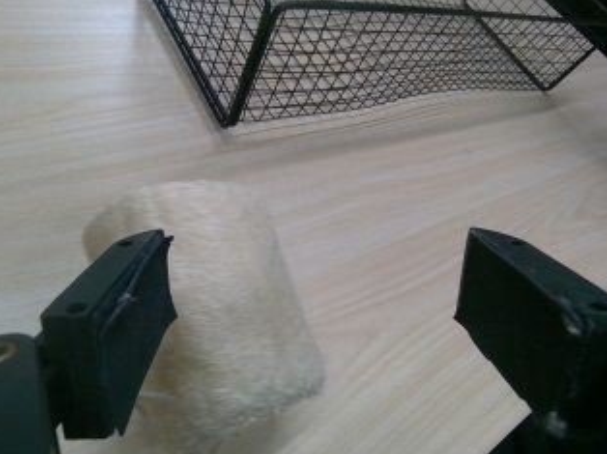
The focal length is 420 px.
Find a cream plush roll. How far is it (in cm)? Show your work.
Pixel: (236, 368)
Edges: (159, 185), (246, 425)
Size in the image = √((246 - 159)² + (425 - 185)²) = 255 px
True size ≈ 7.6 cm
Depth = focal length × true size / size in the image = 420 × 7.6 / 255 = 12.5 cm
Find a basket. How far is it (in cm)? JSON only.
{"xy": [296, 56], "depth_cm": 29.9}
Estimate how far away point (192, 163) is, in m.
0.22
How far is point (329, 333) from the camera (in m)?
0.20
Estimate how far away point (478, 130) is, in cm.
33.6
